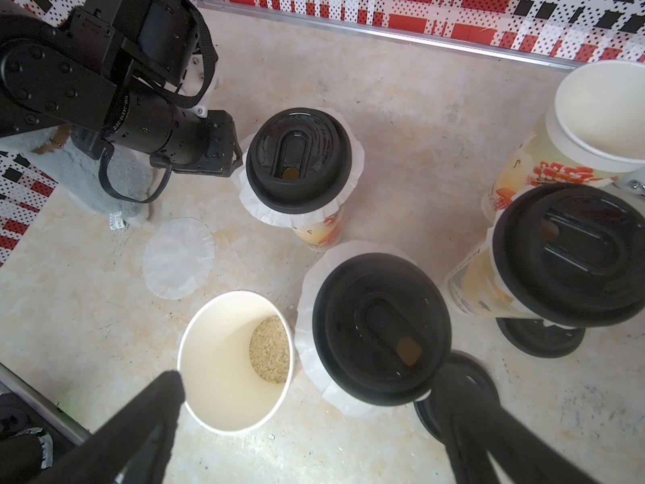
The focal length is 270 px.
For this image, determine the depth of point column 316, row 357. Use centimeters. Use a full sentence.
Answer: The distance from the camera to point column 316, row 357 is 18.5cm.
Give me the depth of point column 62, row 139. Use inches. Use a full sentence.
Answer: In camera coordinates, point column 62, row 139 has a depth of 12.9in.
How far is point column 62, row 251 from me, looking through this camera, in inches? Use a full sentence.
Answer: The camera is separated from point column 62, row 251 by 16.7in.
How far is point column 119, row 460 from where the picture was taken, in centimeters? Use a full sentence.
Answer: Point column 119, row 460 sits 6.3cm from the camera.
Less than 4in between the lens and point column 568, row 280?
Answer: nope
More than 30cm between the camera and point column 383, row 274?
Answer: nope
